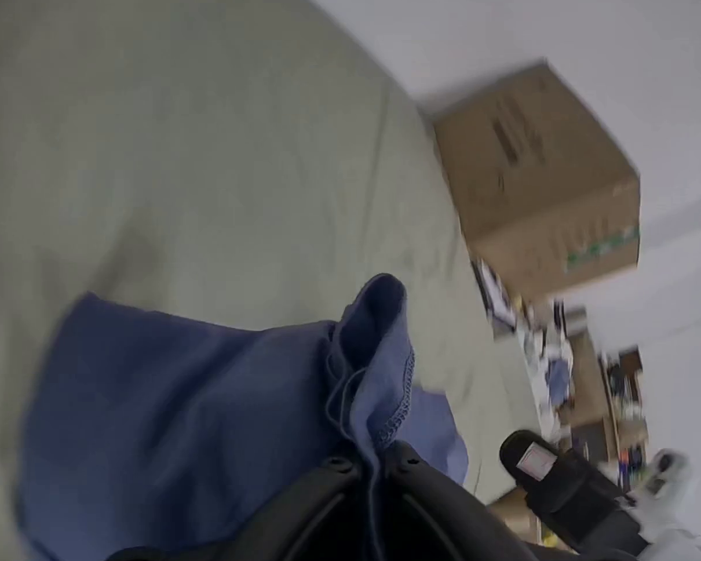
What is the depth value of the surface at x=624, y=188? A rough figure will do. About 0.58 metres
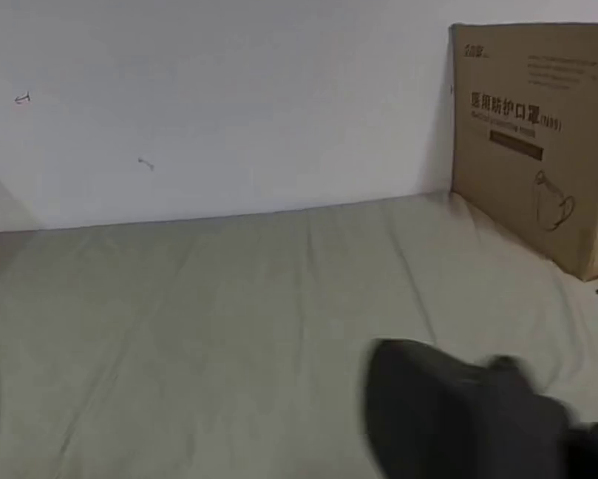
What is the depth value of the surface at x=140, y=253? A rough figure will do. About 0.95 metres
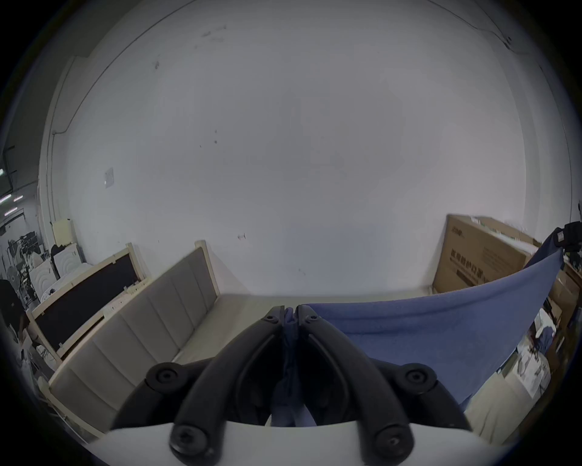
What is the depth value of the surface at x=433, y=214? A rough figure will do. About 0.77 metres
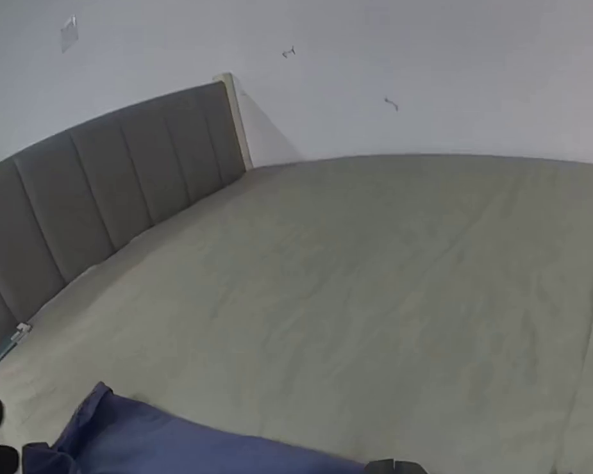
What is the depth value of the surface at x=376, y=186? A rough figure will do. About 0.84 metres
